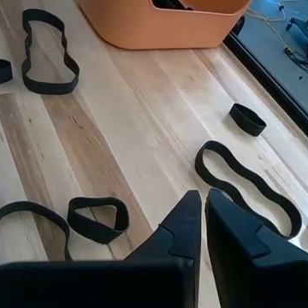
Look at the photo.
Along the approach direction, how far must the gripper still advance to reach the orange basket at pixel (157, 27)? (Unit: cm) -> 32.5cm forward.
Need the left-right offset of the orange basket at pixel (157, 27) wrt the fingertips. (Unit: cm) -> It comes to 4.1cm left.
